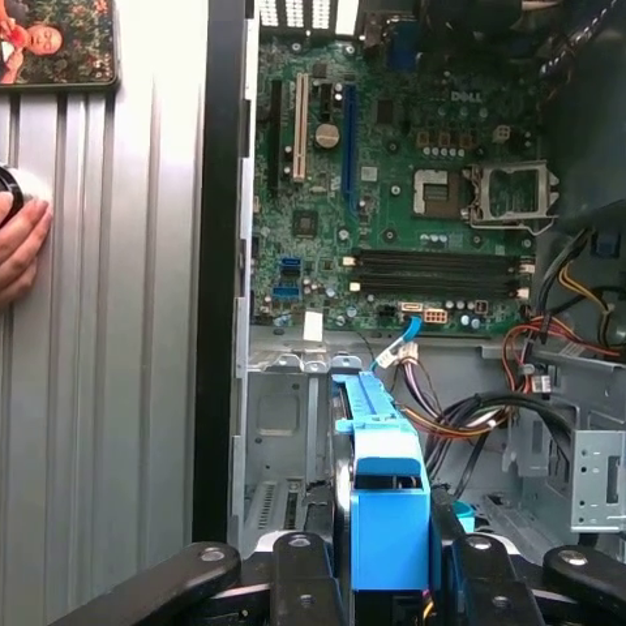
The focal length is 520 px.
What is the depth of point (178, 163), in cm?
44.3
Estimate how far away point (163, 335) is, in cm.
44.7
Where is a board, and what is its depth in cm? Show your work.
Pixel: (425, 123)
Edge pixels: (391, 328), (402, 57)
Apparent size = sqrt((402 - 391)**2 + (328 - 57)**2) = 271 px
Real size ~ 22.9 cm
Distance from the camera = focal length * real size / apparent size = 520 * 22.9 / 271 = 43.9 cm
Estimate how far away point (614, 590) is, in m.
0.096
